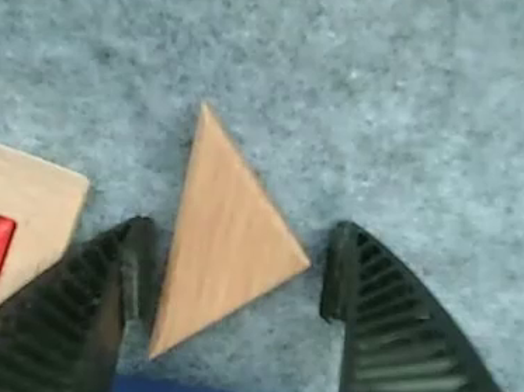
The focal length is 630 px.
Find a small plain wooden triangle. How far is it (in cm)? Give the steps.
Location: (228, 228)
Opposite edges: (174, 229), (306, 257)
Size in pixels = sqrt((306 - 174)**2 + (257 - 229)**2) = 135 px
Actual size ~ 2.4 cm
Depth = focal length * actual size / size in pixels = 630 * 2.4 / 135 = 11.2 cm
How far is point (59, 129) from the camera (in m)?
0.12
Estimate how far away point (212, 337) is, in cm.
12.4
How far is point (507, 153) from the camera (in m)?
0.12
